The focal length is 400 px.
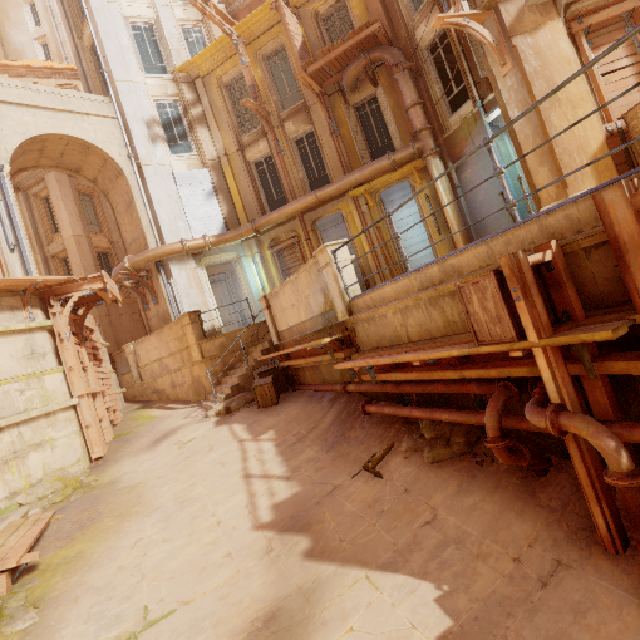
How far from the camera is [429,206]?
14554 millimetres

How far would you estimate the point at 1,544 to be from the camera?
268 inches

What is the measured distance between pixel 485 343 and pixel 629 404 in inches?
51.1

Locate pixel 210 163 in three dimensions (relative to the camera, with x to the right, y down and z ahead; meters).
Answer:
(-4.95, -7.12, 18.24)

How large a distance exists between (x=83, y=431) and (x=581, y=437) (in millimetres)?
11552

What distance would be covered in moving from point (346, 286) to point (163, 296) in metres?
11.6

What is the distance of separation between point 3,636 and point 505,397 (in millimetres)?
6551

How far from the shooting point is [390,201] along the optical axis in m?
15.6

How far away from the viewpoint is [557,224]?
11.9ft

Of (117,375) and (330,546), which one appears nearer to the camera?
(330,546)

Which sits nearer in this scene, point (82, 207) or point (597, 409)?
point (597, 409)

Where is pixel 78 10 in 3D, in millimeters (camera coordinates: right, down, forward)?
(-11426, -14710, 19094)

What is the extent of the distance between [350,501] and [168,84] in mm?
19711

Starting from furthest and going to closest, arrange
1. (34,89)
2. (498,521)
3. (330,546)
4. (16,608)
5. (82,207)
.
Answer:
1. (82,207)
2. (34,89)
3. (16,608)
4. (330,546)
5. (498,521)

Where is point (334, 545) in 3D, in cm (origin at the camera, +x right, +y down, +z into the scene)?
(18, 266, 486)

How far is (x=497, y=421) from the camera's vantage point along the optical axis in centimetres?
405

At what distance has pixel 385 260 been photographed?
15.5 meters

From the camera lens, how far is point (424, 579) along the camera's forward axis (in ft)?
12.8

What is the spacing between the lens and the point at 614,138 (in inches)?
288

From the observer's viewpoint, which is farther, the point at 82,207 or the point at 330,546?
the point at 82,207

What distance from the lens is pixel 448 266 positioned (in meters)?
5.04

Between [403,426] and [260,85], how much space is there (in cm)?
1657

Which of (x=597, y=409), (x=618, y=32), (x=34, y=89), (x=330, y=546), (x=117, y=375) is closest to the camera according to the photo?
(x=597, y=409)
